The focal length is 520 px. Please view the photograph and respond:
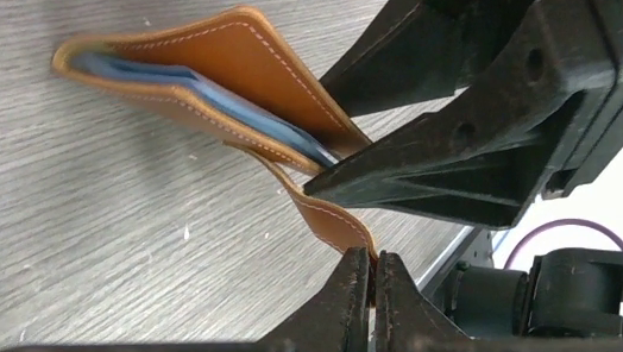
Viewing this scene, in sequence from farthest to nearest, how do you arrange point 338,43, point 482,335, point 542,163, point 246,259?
1. point 482,335
2. point 338,43
3. point 246,259
4. point 542,163

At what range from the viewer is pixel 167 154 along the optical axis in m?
0.218

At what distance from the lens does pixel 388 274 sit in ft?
0.392

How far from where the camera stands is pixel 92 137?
0.194 meters

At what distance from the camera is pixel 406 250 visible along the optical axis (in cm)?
38.4

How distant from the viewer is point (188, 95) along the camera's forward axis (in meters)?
0.154

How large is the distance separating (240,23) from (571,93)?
8.7 centimetres

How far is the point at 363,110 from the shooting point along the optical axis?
0.210 meters

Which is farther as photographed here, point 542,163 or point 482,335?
point 482,335

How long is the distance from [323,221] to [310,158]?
2.2 cm

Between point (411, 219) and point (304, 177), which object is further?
point (411, 219)

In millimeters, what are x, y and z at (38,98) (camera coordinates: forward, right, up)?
(180, -88, 25)

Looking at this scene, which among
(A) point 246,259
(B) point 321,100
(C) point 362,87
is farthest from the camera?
(A) point 246,259

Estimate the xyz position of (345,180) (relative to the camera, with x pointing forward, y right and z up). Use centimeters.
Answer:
(17.4, 1.2, -0.2)

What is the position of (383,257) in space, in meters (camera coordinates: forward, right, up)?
(0.135, 0.019, -0.022)

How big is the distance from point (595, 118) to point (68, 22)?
17.0 cm

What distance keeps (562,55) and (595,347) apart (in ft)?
0.282

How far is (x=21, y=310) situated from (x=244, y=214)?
101 millimetres

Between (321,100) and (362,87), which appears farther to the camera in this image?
(362,87)

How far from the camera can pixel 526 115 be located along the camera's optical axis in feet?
0.378

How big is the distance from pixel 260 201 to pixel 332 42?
10.9cm

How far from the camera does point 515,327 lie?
38.6 cm

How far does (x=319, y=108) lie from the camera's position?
0.169 meters
